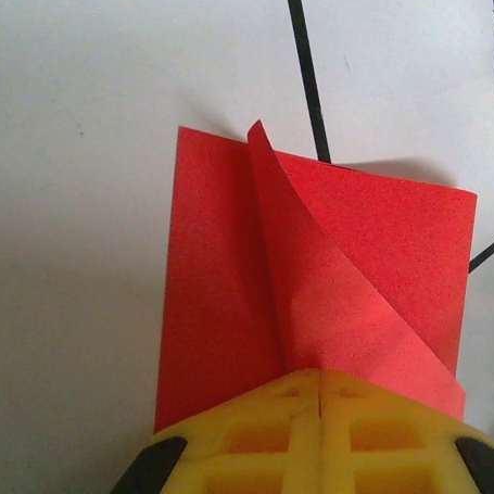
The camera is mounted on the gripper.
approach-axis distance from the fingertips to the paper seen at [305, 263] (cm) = 1.0
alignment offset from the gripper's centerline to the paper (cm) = left by 0.2, then up by 2.7
